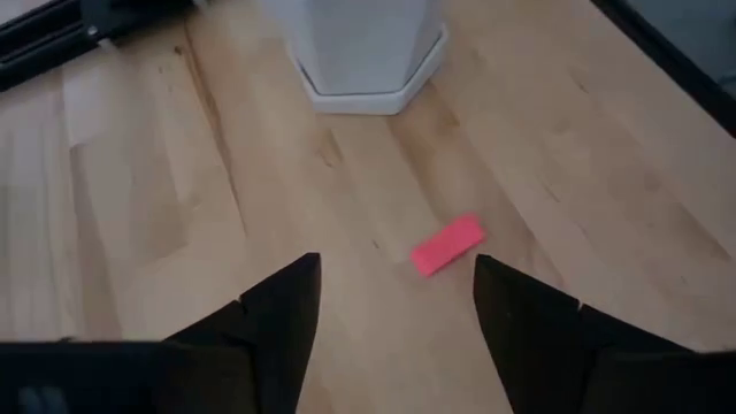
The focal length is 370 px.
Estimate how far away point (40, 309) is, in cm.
29.2
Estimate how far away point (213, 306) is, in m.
0.270
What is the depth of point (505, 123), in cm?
28.4
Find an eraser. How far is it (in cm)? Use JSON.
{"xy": [447, 244], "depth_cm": 25.5}
